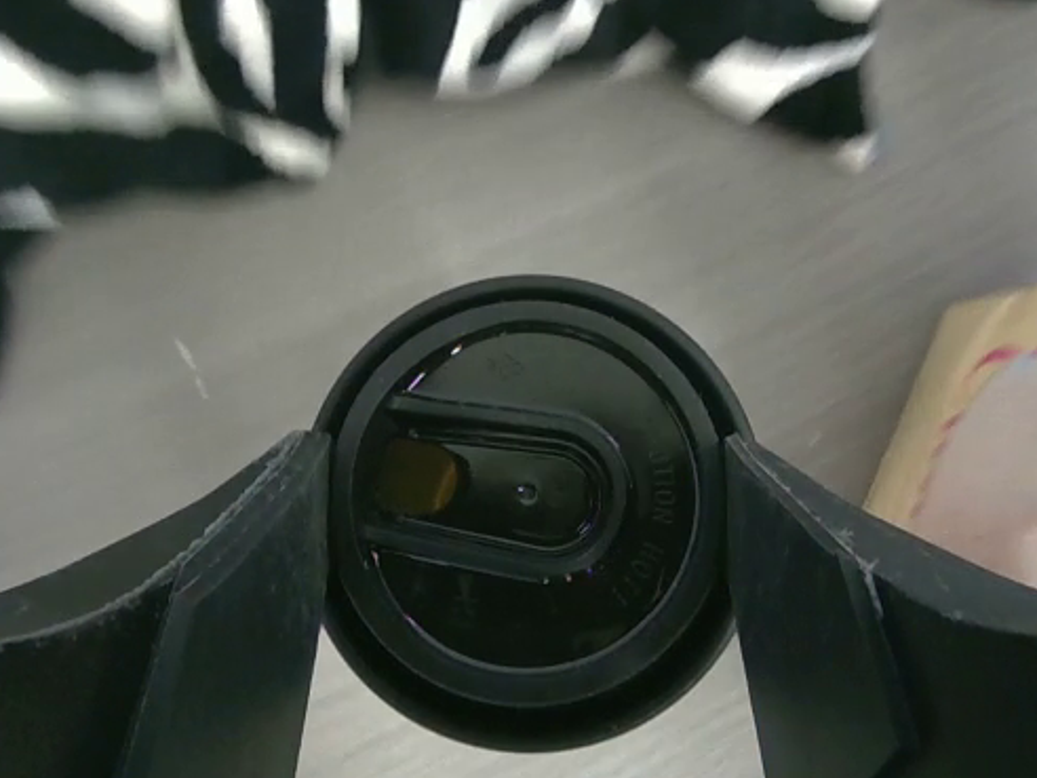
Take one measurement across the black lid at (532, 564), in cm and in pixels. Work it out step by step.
Real size ≈ 8.1 cm
Edges: (532, 279), (532, 747)
Apparent size = 747 − 279 = 468 px
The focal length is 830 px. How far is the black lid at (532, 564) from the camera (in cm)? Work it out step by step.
Depth = focal length × real size / apparent size = 830 × 8.1 / 468 = 14.4 cm
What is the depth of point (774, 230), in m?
0.422
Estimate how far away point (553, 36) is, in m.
0.340
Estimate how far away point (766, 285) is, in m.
0.419
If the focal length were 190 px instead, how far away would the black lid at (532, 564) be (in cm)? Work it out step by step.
Depth = focal length × real size / apparent size = 190 × 8.1 / 468 = 3.3 cm
